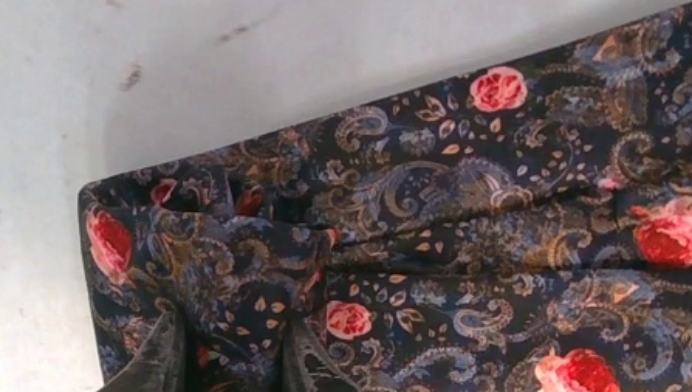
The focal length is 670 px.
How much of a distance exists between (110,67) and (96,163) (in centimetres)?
2.7

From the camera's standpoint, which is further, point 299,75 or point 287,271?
point 299,75

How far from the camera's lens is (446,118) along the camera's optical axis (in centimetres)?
16.5

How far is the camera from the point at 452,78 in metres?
0.164

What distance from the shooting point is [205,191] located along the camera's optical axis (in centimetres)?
16.2

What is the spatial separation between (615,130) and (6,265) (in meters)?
0.168

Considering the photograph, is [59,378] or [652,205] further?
[59,378]

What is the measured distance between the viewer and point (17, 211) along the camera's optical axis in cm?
18.5

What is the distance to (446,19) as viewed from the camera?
16.8 cm

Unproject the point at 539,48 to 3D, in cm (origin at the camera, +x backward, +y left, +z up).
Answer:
(-16.7, -4.4, 3.4)

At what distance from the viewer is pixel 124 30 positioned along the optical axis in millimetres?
176

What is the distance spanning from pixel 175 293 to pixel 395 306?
60 mm

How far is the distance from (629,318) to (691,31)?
6.4cm

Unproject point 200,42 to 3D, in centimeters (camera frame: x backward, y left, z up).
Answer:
(-17.5, 3.9, 4.0)

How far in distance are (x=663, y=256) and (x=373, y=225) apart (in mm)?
66

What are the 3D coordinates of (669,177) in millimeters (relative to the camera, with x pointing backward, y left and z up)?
(-163, -72, 4)

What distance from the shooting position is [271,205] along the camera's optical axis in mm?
167

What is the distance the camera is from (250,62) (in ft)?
0.571

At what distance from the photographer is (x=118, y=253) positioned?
0.145 m

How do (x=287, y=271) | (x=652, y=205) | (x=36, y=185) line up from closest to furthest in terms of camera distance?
1. (x=287, y=271)
2. (x=652, y=205)
3. (x=36, y=185)

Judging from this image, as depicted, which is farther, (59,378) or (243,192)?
(59,378)

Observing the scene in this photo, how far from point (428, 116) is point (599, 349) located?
0.224ft

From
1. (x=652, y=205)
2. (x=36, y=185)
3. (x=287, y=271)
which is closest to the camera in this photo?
(x=287, y=271)
